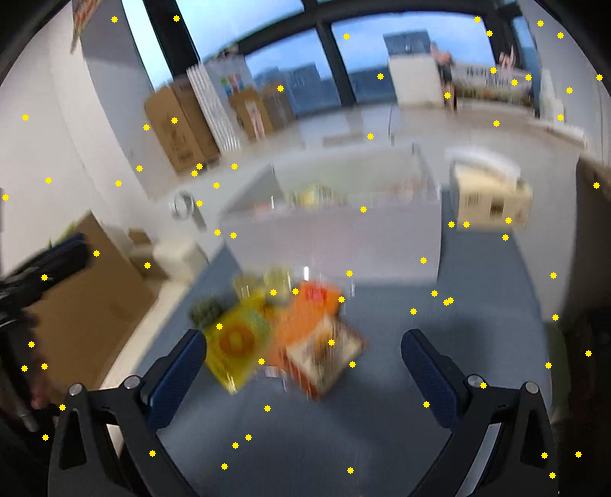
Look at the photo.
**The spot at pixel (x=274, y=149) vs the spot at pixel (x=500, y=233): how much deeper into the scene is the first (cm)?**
24.9 centimeters

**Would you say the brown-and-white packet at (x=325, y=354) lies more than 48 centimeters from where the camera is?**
no

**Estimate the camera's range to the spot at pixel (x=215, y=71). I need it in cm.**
61.2 centimeters

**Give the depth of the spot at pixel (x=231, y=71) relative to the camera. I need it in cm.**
68.4 centimeters

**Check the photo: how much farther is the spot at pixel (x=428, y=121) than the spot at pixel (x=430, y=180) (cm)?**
15.5 centimeters

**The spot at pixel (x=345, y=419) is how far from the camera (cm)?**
18.0 centimeters

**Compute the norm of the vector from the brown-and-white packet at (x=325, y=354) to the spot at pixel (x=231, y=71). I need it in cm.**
103.9 centimeters

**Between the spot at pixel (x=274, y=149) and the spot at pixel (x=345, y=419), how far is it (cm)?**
54.7 centimeters

